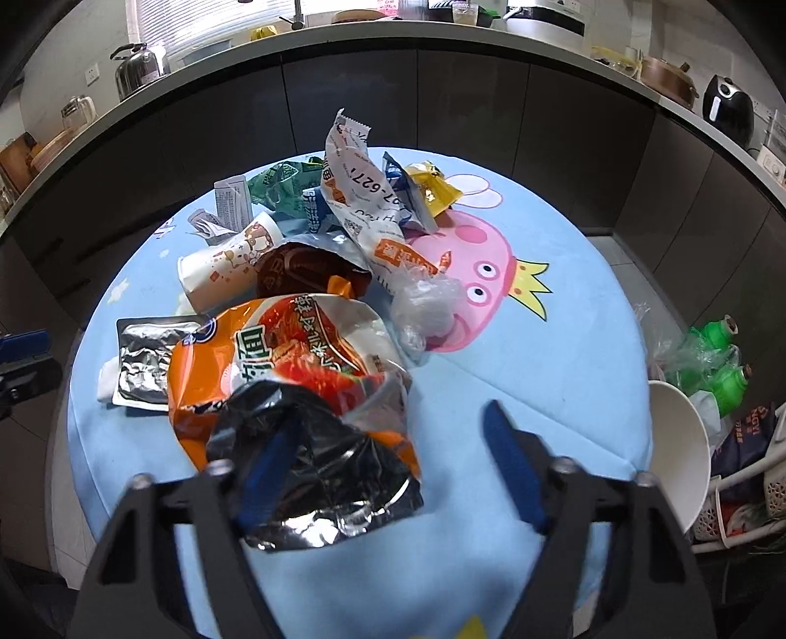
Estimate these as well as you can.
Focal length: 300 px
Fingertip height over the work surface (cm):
3
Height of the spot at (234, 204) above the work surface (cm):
5
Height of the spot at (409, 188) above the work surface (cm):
3
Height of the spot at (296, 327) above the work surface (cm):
2
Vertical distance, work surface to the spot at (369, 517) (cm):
0
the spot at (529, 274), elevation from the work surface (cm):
0
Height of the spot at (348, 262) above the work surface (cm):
4
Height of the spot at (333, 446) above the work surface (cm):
6
